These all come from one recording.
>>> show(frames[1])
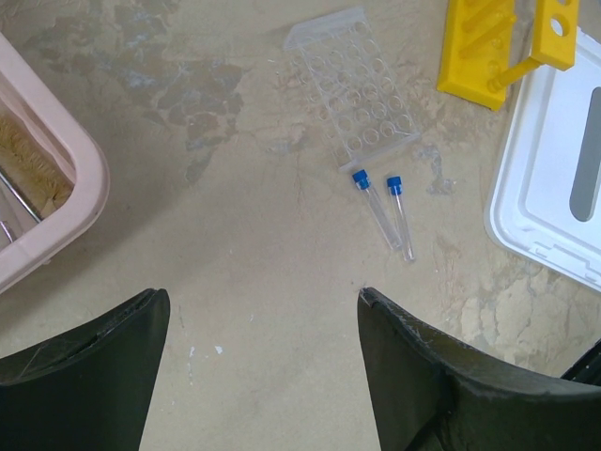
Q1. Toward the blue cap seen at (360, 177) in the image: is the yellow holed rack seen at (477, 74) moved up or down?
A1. down

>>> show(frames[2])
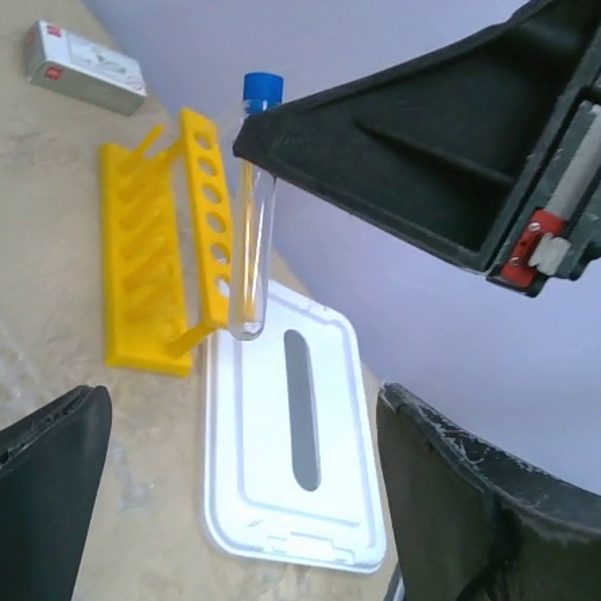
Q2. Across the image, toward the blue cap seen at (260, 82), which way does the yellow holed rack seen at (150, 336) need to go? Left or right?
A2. right

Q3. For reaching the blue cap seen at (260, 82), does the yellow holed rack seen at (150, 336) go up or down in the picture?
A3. up

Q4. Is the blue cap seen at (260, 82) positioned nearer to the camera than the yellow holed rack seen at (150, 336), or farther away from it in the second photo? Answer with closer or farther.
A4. closer

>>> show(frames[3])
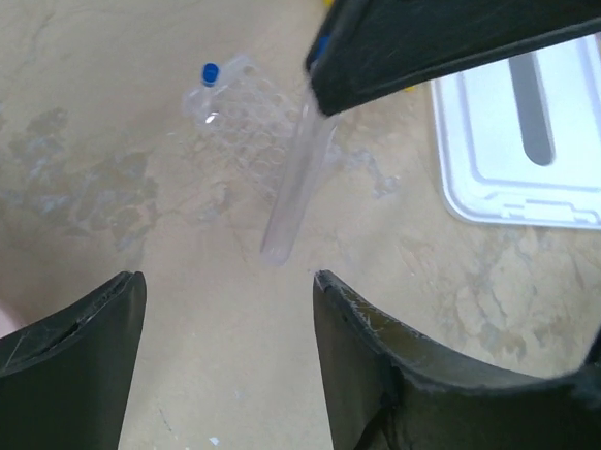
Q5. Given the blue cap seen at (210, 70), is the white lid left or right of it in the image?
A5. right

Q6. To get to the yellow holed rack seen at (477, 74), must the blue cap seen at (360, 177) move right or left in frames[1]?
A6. right

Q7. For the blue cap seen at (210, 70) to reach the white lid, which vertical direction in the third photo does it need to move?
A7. down

